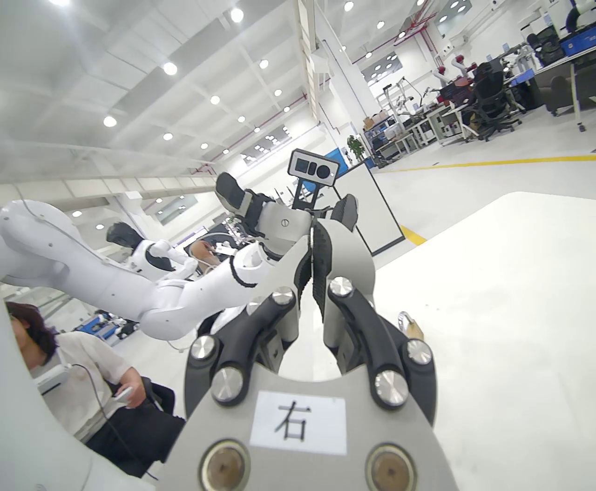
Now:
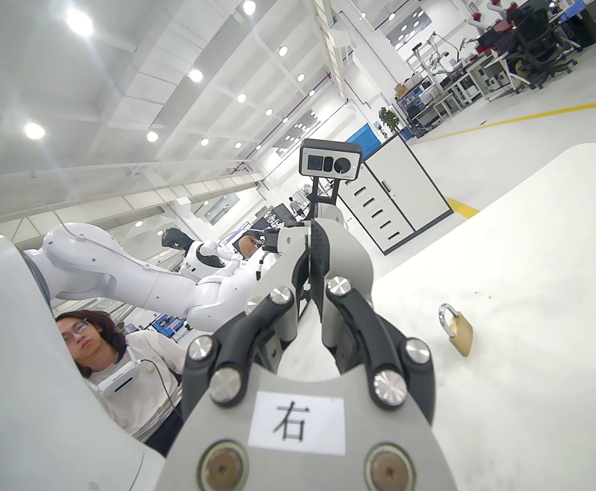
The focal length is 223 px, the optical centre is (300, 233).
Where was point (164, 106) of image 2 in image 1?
[129, 92]
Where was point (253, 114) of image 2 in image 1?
[225, 118]
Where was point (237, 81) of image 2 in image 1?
[212, 83]
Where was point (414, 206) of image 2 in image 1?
[372, 229]
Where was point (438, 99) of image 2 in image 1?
[400, 136]
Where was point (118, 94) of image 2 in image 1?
[80, 71]
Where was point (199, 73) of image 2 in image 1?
[174, 66]
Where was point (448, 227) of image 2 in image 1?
[398, 250]
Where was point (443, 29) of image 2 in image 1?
[411, 75]
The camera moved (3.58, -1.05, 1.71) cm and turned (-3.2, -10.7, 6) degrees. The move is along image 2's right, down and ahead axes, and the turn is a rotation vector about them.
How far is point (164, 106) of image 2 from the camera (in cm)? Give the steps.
Match in image 1: (129, 92)
Lens distortion: too large to triangulate
Estimated depth ≈ 378.8 cm
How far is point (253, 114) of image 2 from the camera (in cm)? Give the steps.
Match in image 1: (225, 118)
Lens distortion: small
Corrected for the turn = (225, 118) rotated by (3.2, 10.7, -6) degrees = (256, 114)
Parallax in x = 256 − 253 = 3 px, too small to triangulate
Estimated depth ≈ 575.8 cm
